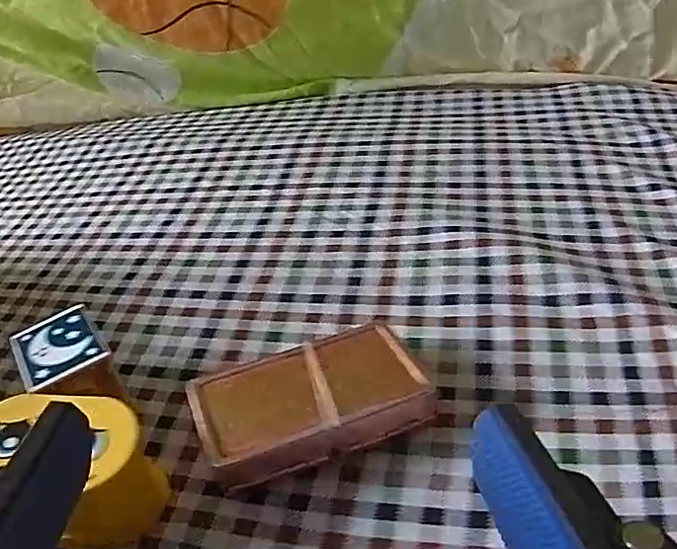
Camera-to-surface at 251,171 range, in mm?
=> ~360 mm
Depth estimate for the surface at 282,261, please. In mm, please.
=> ~281 mm
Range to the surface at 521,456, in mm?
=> ~96 mm
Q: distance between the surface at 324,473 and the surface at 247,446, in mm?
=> ~27 mm
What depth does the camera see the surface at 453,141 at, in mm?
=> ~356 mm
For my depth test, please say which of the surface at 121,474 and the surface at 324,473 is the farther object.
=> the surface at 324,473
